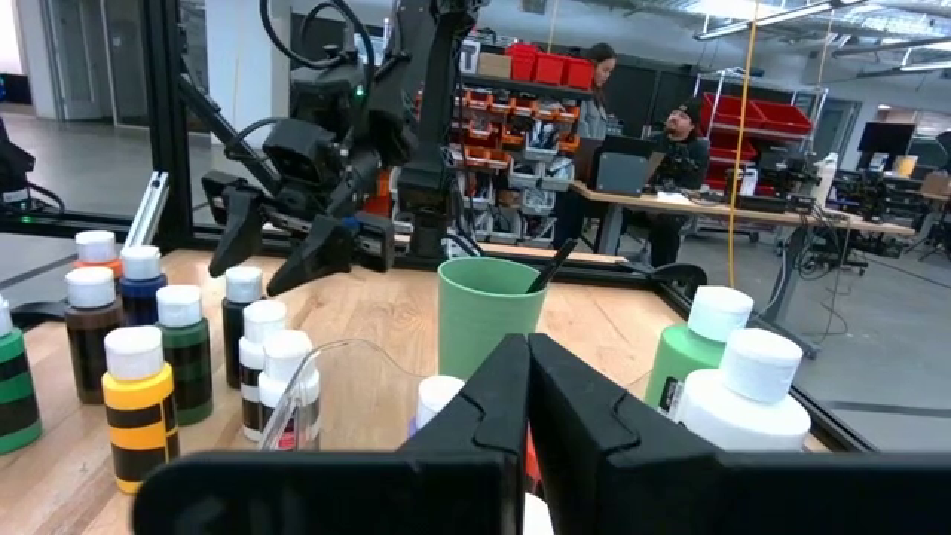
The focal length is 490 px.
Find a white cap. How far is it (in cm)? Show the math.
Location: (721, 309)
Opposite edges: (692, 304), (747, 322)
Apparent span = sqrt((747 - 692)**2 + (322 - 304)**2) = 58 px
Real span ~ 2.8 cm
Distance = focal length * real span / apparent span = 490 * 2.8 / 58 = 23.7 cm
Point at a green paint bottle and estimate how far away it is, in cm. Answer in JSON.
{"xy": [691, 347], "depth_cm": 24.9}
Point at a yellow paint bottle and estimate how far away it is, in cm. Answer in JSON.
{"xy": [137, 379], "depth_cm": 27.0}
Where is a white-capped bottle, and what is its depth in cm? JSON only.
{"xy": [737, 409], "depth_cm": 20.3}
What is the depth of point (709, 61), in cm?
433.1
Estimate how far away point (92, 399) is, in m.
0.355
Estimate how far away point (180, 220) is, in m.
0.664
